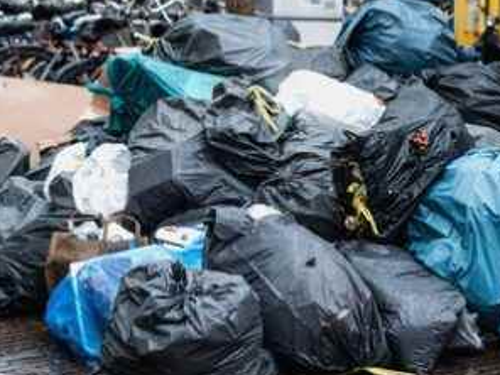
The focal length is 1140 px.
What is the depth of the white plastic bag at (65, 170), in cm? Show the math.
Endpoints: (87, 142), (45, 196)
True size: about 32.9 cm
Size in the image = sqrt((87 - 45)^2 + (196 - 142)^2) = 68 px
Distance from the camera = focal length * true size / size in the image = 1140 * 32.9 / 68 = 551.6 cm
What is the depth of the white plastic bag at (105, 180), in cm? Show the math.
Endpoints: (104, 143), (104, 218)
True size: about 33.5 cm
Size in the image = 218 - 143 = 75 px
Distance from the camera = focal length * true size / size in the image = 1140 * 33.5 / 75 = 509.2 cm
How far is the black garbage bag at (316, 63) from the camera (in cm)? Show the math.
Endpoints: (291, 61), (348, 70)
True size: about 30.5 cm
Size in the image = sqrt((348 - 291)^2 + (70 - 61)^2) = 58 px
Distance from the camera = focal length * true size / size in the image = 1140 * 30.5 / 58 = 599.5 cm
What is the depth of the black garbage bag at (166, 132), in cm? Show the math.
Endpoints: (128, 147), (205, 103)
True size: about 41.6 cm
Size in the image = sqrt((205 - 128)^2 + (147 - 103)^2) = 89 px
Distance from the camera = focal length * true size / size in the image = 1140 * 41.6 / 89 = 532.9 cm
